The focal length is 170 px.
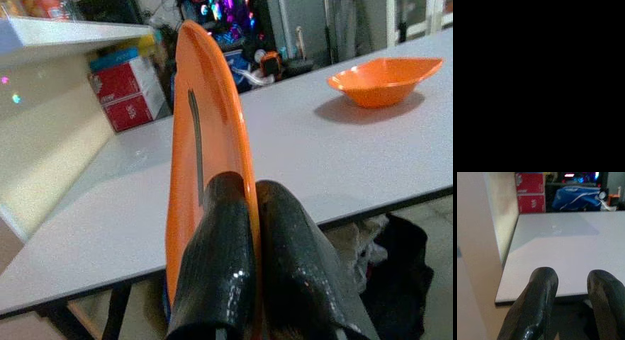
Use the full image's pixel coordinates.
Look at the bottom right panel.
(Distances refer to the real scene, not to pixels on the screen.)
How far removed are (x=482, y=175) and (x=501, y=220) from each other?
0.465 feet

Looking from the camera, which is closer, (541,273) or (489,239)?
(541,273)

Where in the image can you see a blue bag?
[578,196]

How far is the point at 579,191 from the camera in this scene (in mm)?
930

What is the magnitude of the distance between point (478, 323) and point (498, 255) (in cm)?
27.2

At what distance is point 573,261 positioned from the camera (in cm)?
39.7

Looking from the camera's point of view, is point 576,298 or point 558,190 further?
point 558,190

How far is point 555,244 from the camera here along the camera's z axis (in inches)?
19.49

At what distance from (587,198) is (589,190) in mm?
58

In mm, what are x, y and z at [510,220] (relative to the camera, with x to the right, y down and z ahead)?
(-111, -133, 632)

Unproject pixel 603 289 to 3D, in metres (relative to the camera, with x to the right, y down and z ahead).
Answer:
(0.029, 0.015, 0.072)

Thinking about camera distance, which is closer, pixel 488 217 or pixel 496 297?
pixel 496 297

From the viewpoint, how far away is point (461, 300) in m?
0.507

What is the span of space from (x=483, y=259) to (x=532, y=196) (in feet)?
1.854

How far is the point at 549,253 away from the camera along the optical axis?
443mm

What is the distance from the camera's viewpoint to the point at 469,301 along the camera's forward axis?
0.508 meters

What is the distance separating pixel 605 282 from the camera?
7.5 centimetres

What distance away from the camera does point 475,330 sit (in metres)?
0.572
